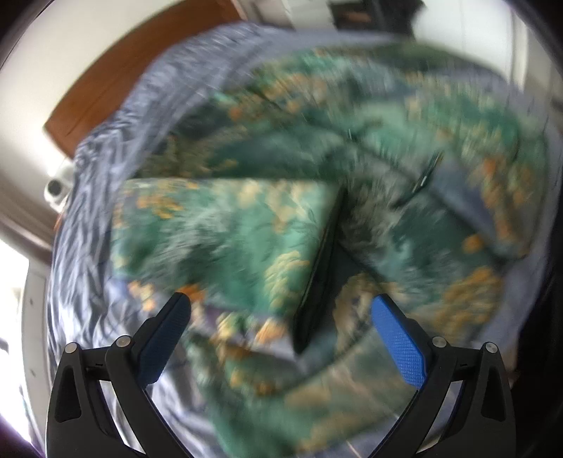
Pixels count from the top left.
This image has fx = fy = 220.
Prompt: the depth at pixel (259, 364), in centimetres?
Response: 13.4

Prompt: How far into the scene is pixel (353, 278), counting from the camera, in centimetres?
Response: 14.5

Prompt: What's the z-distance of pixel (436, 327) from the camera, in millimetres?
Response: 113

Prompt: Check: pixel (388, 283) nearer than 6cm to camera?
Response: nope

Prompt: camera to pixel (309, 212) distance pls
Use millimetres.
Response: 157

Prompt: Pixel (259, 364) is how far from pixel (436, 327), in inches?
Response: 5.1

